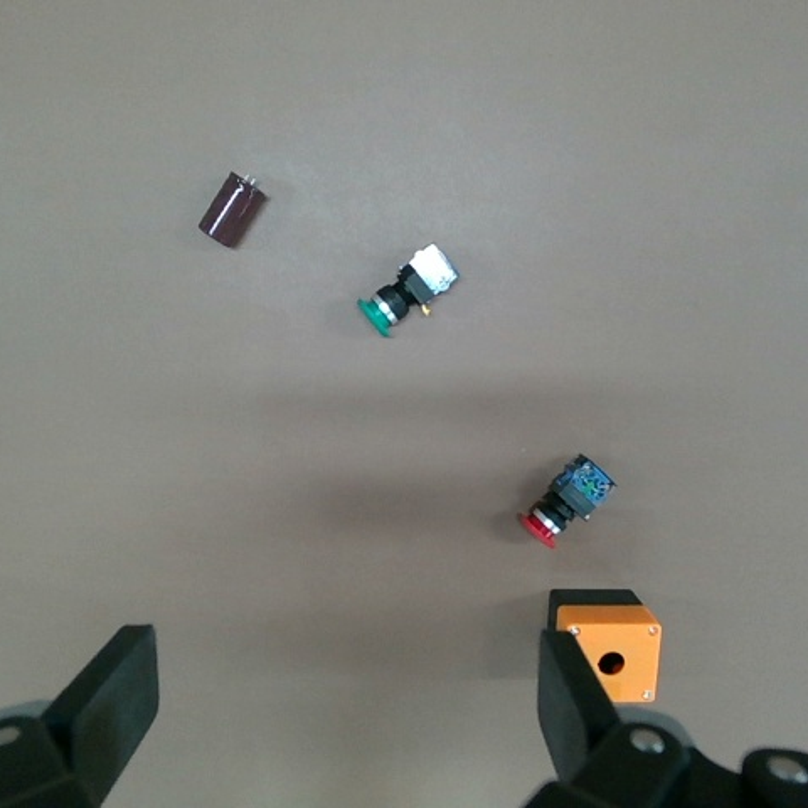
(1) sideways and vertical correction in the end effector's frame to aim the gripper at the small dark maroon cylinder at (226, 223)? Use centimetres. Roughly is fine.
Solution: It's 12 cm left and 16 cm up in the gripper's frame.
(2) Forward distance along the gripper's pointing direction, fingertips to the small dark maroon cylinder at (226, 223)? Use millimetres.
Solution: 359 mm or so.
